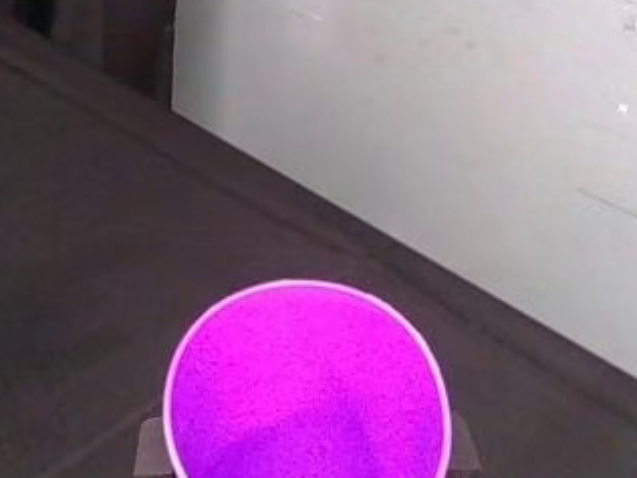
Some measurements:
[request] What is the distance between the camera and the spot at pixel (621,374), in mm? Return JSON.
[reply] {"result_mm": 483}
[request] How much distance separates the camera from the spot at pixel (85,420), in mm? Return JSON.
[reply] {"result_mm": 404}
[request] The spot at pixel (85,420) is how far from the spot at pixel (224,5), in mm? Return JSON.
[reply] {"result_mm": 696}
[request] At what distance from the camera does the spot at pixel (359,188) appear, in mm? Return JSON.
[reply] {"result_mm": 942}
